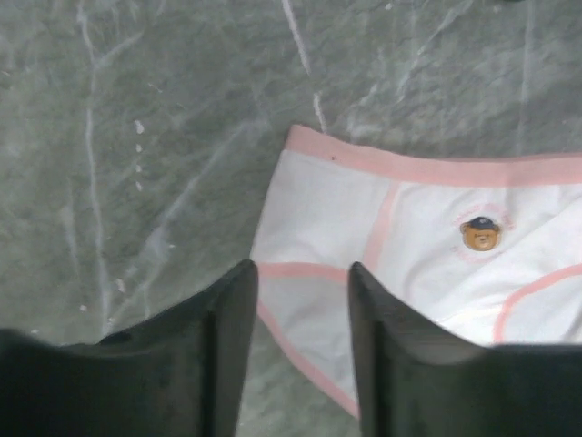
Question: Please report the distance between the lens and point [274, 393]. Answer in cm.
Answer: 23.6

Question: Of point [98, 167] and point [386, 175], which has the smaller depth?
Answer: point [98, 167]

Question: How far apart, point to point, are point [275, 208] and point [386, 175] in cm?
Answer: 7.8

